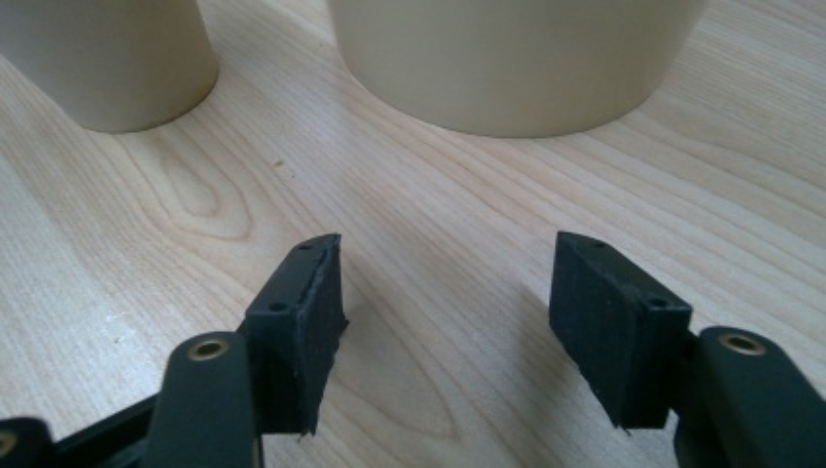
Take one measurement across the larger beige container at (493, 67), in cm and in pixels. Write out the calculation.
Physical size ~ 10.7 cm
Opposite edges: (349, 68), (667, 68)
Apparent size = 667 - 349 = 318 px
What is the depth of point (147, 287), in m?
0.11
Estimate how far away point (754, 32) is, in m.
0.17
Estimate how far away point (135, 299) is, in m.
0.11
